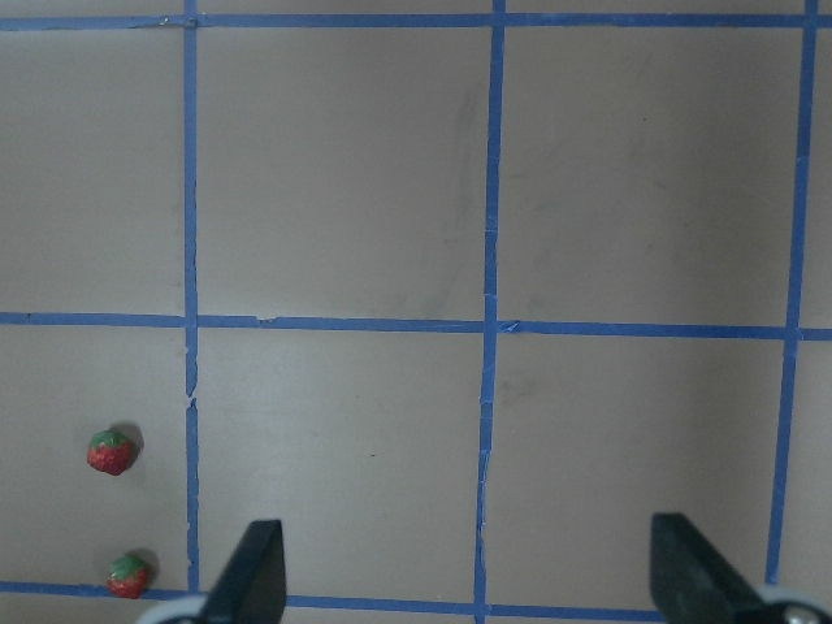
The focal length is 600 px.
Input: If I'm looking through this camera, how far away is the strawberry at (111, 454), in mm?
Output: ~477 millimeters.
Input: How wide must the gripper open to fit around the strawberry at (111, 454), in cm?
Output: ~3.5 centimeters.
